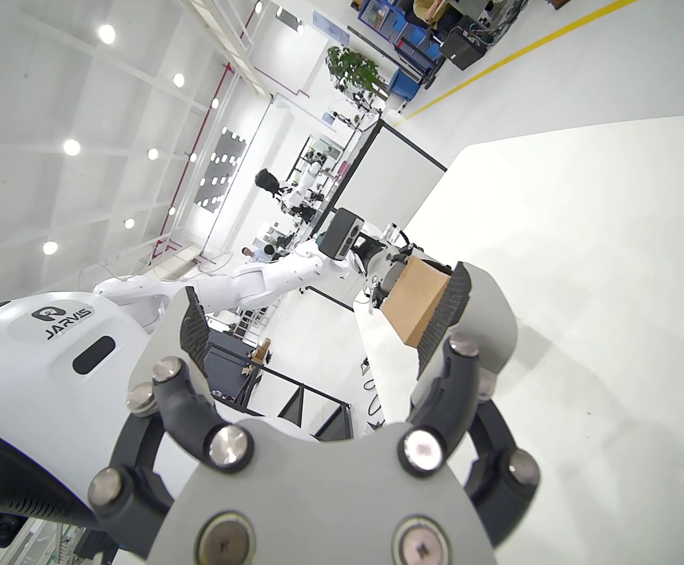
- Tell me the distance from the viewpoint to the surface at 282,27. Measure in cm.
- About 482.2 cm
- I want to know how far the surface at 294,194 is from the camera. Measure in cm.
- About 216.4 cm
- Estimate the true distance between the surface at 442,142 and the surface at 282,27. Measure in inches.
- About 184.1 in
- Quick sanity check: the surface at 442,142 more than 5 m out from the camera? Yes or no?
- No
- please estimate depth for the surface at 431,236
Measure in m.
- About 0.653 m
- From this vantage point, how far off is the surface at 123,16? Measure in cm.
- About 278.2 cm
